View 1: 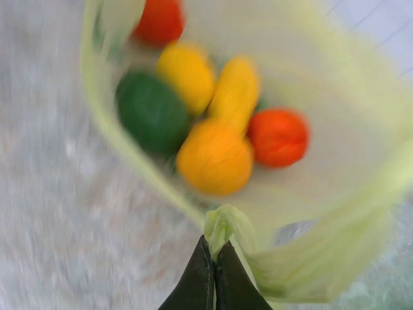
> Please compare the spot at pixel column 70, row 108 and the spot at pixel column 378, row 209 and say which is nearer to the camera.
spot at pixel column 70, row 108
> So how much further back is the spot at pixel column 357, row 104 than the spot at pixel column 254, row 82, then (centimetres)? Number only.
19.0
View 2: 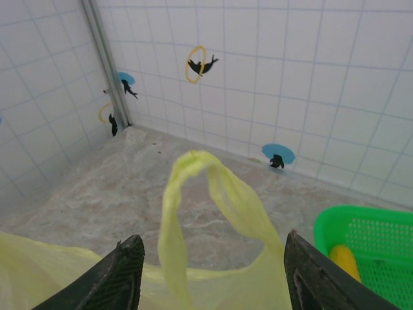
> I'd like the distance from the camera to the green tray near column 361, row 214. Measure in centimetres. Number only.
42.8
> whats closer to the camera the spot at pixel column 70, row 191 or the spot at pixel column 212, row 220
spot at pixel column 212, row 220
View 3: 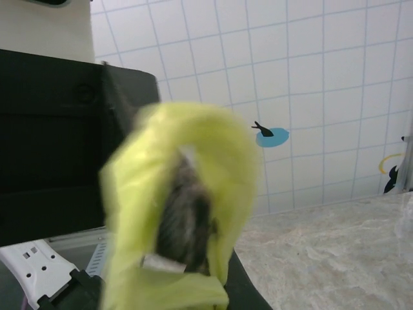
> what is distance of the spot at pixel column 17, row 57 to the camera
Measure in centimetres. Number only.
8.2
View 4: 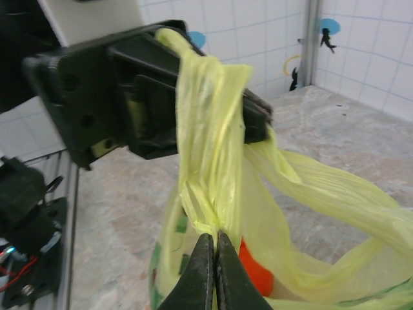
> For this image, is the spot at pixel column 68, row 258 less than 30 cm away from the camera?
no
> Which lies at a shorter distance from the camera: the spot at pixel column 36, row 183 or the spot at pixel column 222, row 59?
spot at pixel column 36, row 183
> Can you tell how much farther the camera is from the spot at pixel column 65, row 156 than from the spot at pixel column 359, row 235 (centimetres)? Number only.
28.8
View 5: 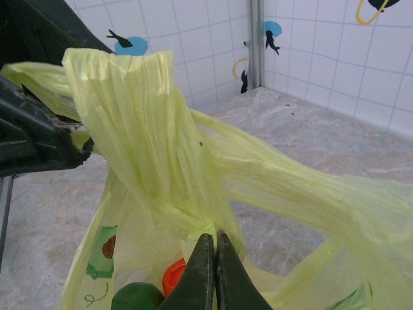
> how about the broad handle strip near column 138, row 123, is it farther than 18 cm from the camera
no
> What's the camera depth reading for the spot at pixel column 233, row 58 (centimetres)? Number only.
78.0
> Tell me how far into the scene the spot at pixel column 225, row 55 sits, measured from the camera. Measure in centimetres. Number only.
75.9
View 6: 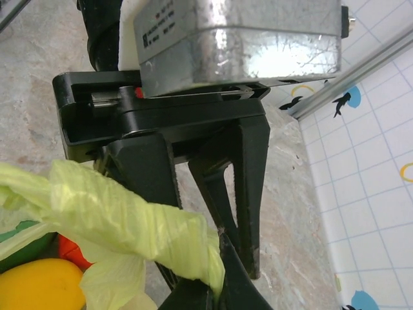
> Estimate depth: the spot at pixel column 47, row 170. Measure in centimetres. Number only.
31.2
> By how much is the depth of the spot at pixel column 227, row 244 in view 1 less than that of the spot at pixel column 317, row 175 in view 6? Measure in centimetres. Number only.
64.0
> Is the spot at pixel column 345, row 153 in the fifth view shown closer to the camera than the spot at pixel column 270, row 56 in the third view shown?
yes
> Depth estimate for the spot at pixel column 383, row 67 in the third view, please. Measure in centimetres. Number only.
57.2
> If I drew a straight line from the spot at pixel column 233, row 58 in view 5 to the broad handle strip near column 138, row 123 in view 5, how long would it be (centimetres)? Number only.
74.7
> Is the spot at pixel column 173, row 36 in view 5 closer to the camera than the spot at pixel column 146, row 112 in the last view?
no
